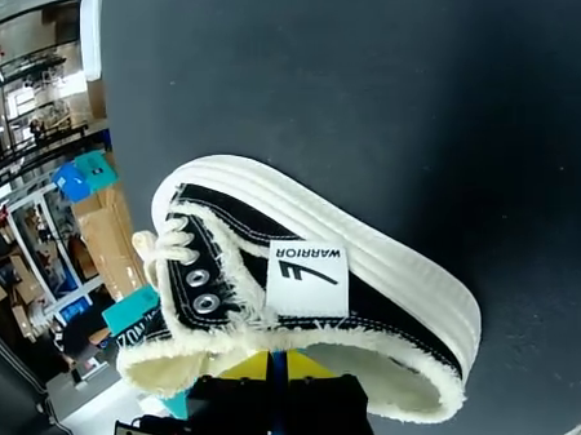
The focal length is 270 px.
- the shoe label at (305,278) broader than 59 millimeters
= no
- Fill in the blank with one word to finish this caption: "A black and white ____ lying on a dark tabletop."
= Shoe
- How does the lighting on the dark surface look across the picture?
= Uneven, with darker shadow on the right
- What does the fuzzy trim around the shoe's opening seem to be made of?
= It seems to be made of a fluffy, fleece-like material.
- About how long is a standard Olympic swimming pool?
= 50 metres
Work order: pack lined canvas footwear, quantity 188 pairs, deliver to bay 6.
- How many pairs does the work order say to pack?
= The work order says to pack 188 pairs.
